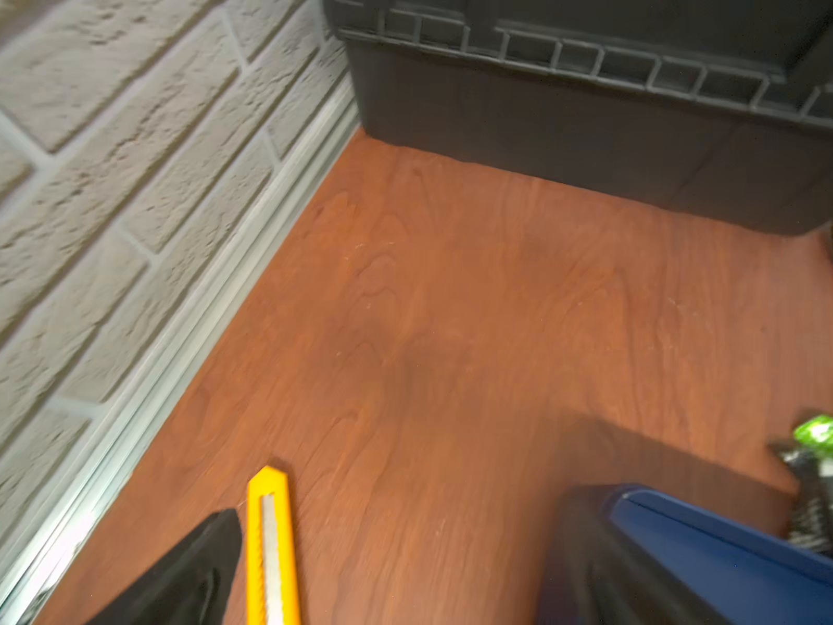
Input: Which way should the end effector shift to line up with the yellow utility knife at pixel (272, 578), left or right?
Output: left
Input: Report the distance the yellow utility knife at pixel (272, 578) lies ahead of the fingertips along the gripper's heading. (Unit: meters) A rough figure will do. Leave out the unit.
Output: 0.05
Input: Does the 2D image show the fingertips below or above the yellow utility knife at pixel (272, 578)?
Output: above
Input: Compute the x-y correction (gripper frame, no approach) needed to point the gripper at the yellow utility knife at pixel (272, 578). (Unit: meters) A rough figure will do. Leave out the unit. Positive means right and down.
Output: (-0.08, 0.13)
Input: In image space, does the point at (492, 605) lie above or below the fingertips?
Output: below
